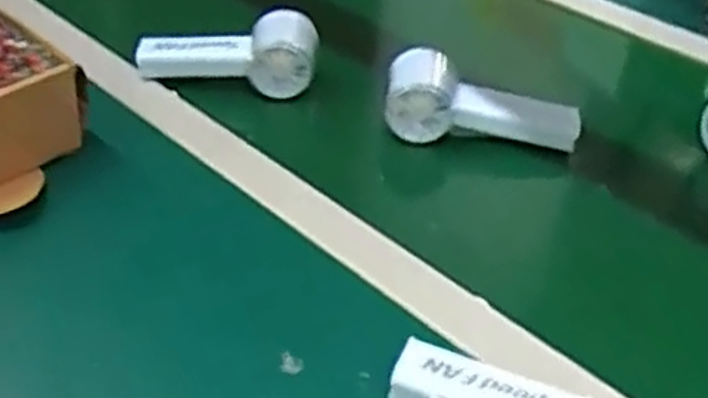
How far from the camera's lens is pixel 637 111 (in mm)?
1125

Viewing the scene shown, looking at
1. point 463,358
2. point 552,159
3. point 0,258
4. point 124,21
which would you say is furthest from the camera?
point 124,21

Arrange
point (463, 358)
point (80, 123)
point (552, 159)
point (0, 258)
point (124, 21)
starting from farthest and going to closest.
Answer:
point (124, 21) → point (552, 159) → point (80, 123) → point (0, 258) → point (463, 358)

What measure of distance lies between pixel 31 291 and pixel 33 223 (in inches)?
1.83

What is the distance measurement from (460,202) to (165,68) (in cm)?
27.6

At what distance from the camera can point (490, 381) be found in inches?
19.33

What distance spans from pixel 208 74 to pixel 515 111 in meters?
0.256

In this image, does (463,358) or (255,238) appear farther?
(255,238)

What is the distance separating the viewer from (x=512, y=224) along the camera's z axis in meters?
0.779

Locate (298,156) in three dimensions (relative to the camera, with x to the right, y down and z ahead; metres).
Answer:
(-0.048, -0.036, 0.765)

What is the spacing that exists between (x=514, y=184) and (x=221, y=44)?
27.3 cm

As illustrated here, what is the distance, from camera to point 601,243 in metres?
0.776

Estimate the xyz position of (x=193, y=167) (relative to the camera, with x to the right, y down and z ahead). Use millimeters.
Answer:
(-121, -24, 671)

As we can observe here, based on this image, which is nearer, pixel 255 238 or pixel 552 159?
pixel 255 238

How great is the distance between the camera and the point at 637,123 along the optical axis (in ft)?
3.730

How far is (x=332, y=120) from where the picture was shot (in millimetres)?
760

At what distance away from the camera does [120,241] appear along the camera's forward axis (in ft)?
2.015

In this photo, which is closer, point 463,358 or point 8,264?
point 463,358

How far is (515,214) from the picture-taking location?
77.4cm

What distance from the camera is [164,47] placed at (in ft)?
2.470

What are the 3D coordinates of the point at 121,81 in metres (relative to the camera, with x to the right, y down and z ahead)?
(-0.203, -0.102, 0.766)

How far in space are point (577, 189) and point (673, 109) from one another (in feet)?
1.376

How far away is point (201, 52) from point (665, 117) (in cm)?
62.8
